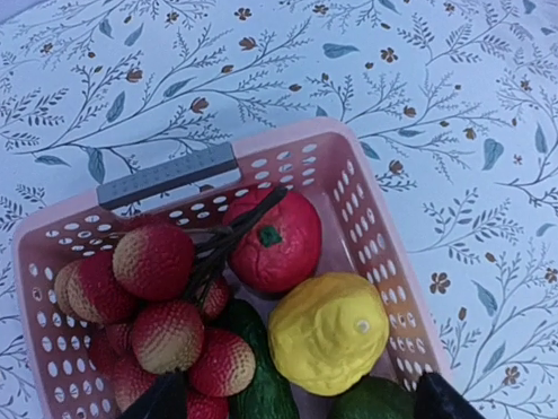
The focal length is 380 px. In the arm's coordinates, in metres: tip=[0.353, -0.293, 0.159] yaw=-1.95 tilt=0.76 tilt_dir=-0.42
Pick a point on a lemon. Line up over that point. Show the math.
Lemon: pixel (328, 326)
Where the gripper would land: (293, 356)
Offset right in the image ≈ 0.016 m
Offset up in the image ≈ 0.016 m
Image right, in the arm's axes = (cos(yaw), sin(yaw)) = (cos(-1.95), sin(-1.95)) = (-0.370, -0.929)
Image up, in the arm's axes = (-sin(yaw), cos(yaw)) = (0.929, -0.370)
Move = offset right × image right + offset up × image up = 0.016 × (-0.370, -0.929) + 0.016 × (0.929, -0.370) = (0.009, -0.021) m
Goal = tip + move = (0.353, -0.293) + (0.009, -0.021) = (0.362, -0.314) m
Length of the move = √(0.009² + (-0.021)²) = 0.023 m
Lined up to begin with (within 0.02 m)? 0.023 ≥ 0.02, so no
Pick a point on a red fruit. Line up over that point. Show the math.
Red fruit: pixel (223, 372)
Where the gripper would land: (293, 356)
Offset right in the image ≈ -0.037 m
Offset up in the image ≈ -0.008 m
Image right, in the arm's axes = (cos(yaw), sin(yaw)) = (cos(-1.95), sin(-1.95)) = (-0.370, -0.929)
Image up, in the arm's axes = (-sin(yaw), cos(yaw)) = (0.929, -0.370)
Move = offset right × image right + offset up × image up = -0.037 × (-0.370, -0.929) + (-0.008) × (0.929, -0.370) = (0.006, 0.037) m
Goal = tip + move = (0.353, -0.293) + (0.006, 0.037) = (0.359, -0.256) m
Length of the move = √(0.006² + 0.037²) = 0.037 m
Lined up to begin with (within 0.02 m)? 0.037 ≥ 0.02, so no
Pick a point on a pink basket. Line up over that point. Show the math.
Pink basket: pixel (316, 156)
Where the gripper would land: (293, 356)
Offset right in the image ≈ 0.013 m
Offset up in the image ≈ 0.114 m
Image right, in the arm's axes = (cos(yaw), sin(yaw)) = (cos(-1.95), sin(-1.95)) = (-0.370, -0.929)
Image up, in the arm's axes = (-sin(yaw), cos(yaw)) = (0.929, -0.370)
Move = offset right × image right + offset up × image up = 0.013 × (-0.370, -0.929) + 0.114 × (0.929, -0.370) = (0.101, -0.054) m
Goal = tip + move = (0.353, -0.293) + (0.101, -0.054) = (0.454, -0.347) m
Length of the move = √(0.101² + (-0.054)²) = 0.115 m
Lined up to begin with (within 0.02 m)? 0.115 ≥ 0.02, so no
